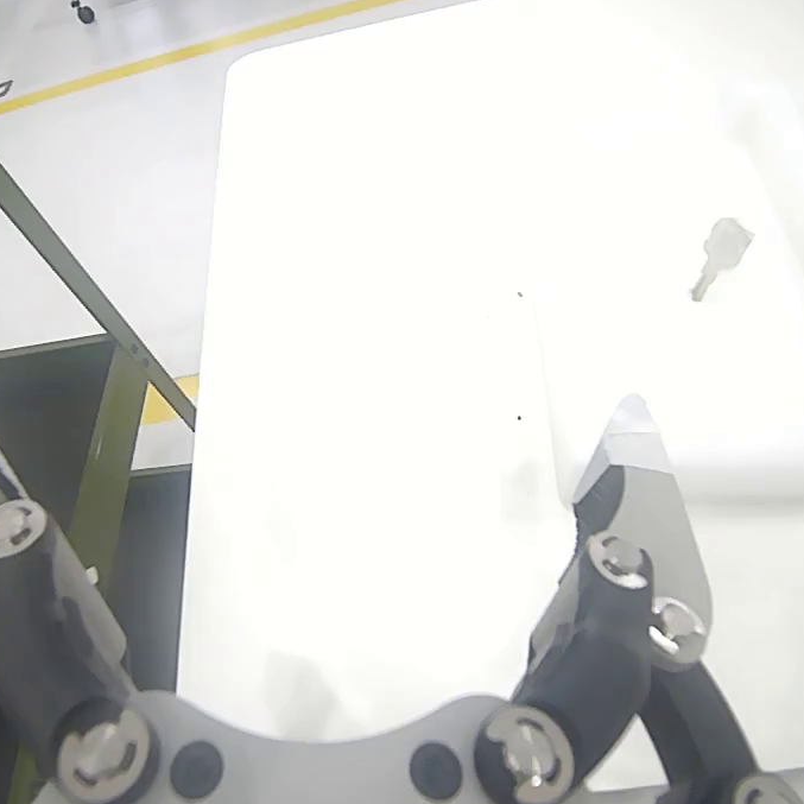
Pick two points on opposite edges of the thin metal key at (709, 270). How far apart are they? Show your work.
Real size ≈ 4.5 cm
Edges: (693, 299), (739, 221)
Size in pixels = √((739 − 693)² + (299 − 221)²) = 91 px
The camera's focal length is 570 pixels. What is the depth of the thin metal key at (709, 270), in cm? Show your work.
Distance from the camera = focal length × real size ÷ size in pixels = 570 × 4.5 ÷ 91 = 28.2 cm
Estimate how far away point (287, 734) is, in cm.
24.8
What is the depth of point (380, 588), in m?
0.273
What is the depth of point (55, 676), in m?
0.070
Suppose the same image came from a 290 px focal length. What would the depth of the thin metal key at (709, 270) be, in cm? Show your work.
Distance from the camera = focal length × real size ÷ size in pixels = 290 × 4.5 ÷ 91 = 14.3 cm
